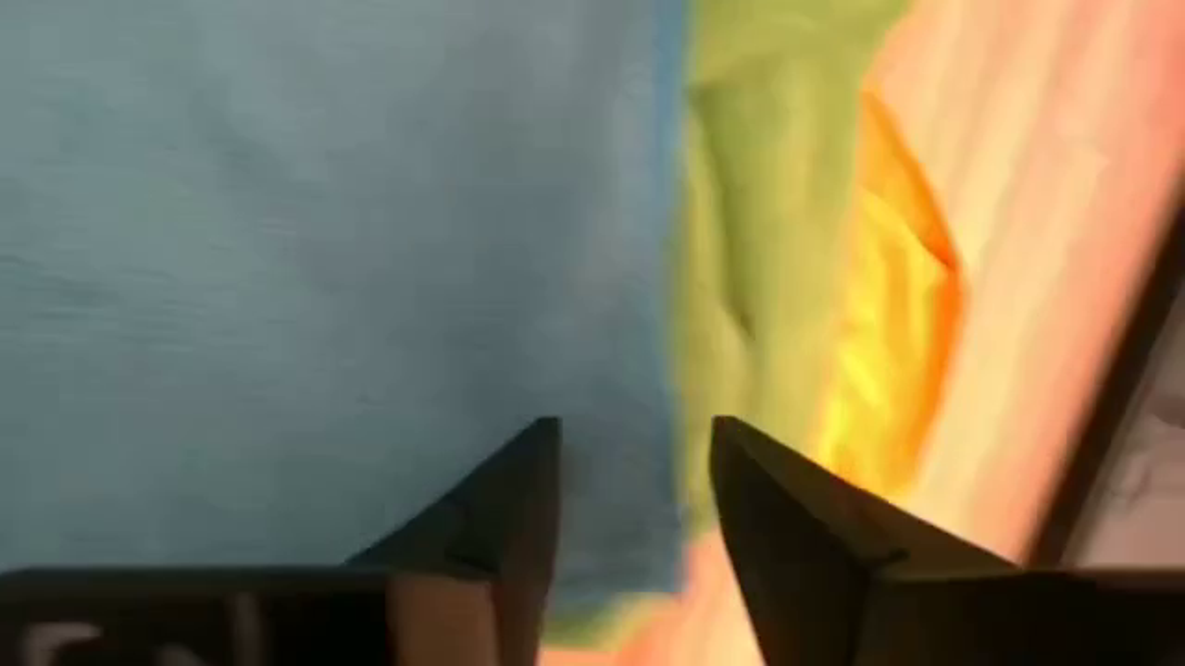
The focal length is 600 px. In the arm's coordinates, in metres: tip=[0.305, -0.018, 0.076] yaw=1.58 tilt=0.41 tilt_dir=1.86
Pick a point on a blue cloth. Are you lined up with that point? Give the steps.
Blue cloth: at (336, 191)
Going straight down, the gripper lands at: (603, 404)
Error right in the image: about -0.048 m
Error up in the image: about 0.043 m
Image right, in the arm's axes = (cos(yaw), sin(yaw)) = (cos(1.58), sin(1.58)) = (-0.009, 1.000)
Image up, in the arm's axes = (-sin(yaw), cos(yaw)) = (-1.000, -0.009)
Move = error right * image right + error up * image up = -0.048 * (-0.009, 1.000) + 0.043 * (-1.000, -0.009) = (-0.043, -0.048) m
New position = tip + move = (0.305, -0.018) + (-0.043, -0.048) = (0.262, -0.066) m
Length of the move = sqrt((-0.043)^2 + (-0.048)^2) = 0.064 m
Lined up (within 0.02 m)? 0.064 >= 0.02, so no
